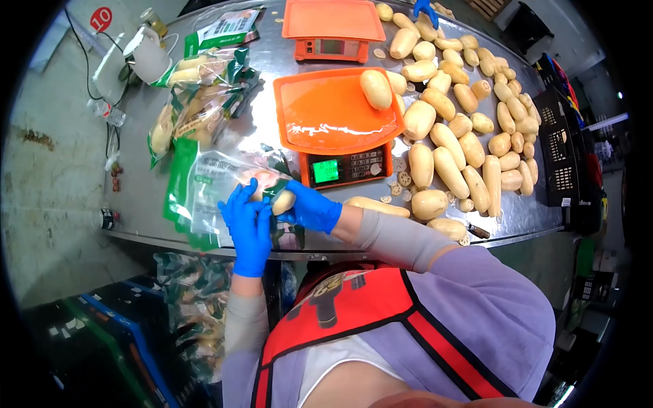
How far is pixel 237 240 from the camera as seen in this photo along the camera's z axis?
1.103 feet

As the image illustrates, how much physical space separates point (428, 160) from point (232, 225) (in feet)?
1.570

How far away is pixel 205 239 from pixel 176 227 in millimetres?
109

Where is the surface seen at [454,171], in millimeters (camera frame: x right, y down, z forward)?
(373, -80, 484)

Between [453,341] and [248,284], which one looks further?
[248,284]

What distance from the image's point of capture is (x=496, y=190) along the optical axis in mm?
482

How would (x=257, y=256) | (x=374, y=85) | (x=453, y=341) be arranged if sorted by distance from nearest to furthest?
1. (x=453, y=341)
2. (x=257, y=256)
3. (x=374, y=85)

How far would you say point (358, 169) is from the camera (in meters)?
0.504

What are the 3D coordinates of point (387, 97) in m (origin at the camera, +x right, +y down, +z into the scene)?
(0.149, -0.222, 0.396)

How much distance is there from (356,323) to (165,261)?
1.925 ft

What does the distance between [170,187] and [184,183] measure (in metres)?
0.043

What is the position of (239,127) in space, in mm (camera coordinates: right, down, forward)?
(-228, -212, 554)

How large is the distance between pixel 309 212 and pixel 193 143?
0.992 feet

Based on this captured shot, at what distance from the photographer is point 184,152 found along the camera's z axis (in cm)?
39.7

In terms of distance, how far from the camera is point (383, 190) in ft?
1.793

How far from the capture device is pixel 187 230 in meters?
0.482

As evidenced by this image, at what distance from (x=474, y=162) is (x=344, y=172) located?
419mm

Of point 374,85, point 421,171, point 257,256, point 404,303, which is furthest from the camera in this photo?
point 421,171

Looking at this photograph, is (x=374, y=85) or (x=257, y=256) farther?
(x=374, y=85)

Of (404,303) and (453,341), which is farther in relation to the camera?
(404,303)

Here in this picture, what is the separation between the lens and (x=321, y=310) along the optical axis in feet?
0.838

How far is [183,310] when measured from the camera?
50.3 centimetres

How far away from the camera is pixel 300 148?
435 mm
